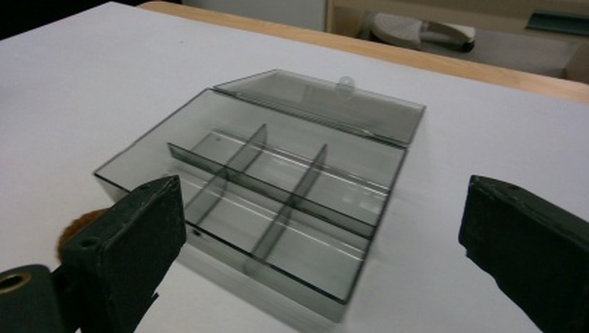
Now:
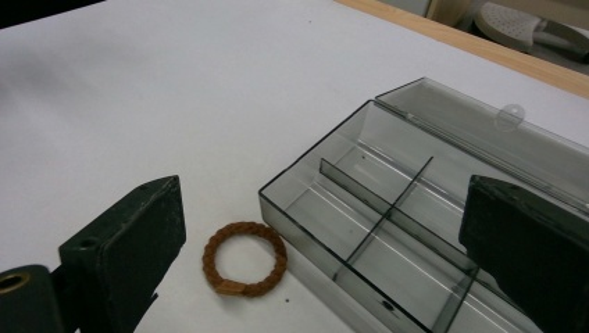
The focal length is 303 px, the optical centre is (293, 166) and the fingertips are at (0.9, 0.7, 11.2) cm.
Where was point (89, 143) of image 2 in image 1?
out of view
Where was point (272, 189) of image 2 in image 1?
[112, 171]
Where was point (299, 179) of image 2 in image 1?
[149, 163]
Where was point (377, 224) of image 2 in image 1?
[224, 188]
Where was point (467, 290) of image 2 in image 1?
[288, 217]
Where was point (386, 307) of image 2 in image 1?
[195, 233]
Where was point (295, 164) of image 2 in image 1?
[133, 146]
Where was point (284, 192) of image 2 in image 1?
[131, 175]
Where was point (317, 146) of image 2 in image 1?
[155, 130]
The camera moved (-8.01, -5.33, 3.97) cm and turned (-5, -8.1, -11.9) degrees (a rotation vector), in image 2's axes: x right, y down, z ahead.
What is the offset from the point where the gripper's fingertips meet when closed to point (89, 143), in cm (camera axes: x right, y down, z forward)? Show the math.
In image 1: out of view, so can't triangulate
Estimated depth ≈ 26.0 cm
Right of the camera ≈ -17.7 cm
Down from the camera ≈ -2.0 cm
Offset = (right, down, depth) - fingertips = (-17.7, -2.0, 26.0) - (0.9, 0.7, 11.2) = (-18.6, -2.7, 14.8) cm
Is that point where the fingertips would close? no
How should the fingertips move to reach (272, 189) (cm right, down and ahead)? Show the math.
In image 1: (112, 171)
Lens distortion: small
With the camera's turn undone = (112, 171) rotated by (5, 8.1, 11.9) degrees = (170, 114)
Disparity in x = 170 - 272 = -102 px
Pixels from centre = 170 - 293 = -123 px
Depth = (focal length * move right - pixels from centre * move ahead) / disparity = (303 * (-8.01) - (-123) * 3.97) / (-102) = (-2427.03 - (-488.31)) / (-102) = -1938.72 / (-102) = 19.0 cm
Right of the camera = (x - centre x) * depth / focal length = (272 - 293) * 19.0 / 303 = -1.3 cm
Down from the camera = (y - centre y) * depth / focal length = (189 - 166) * 19.0 / 303 = 1.4 cm
Offset = (right, down, depth) - fingertips = (-1.3, 1.4, 19.0) - (0.9, 0.7, 11.2) = (-2.2, 0.7, 7.8) cm
Is that point where the fingertips would close? no
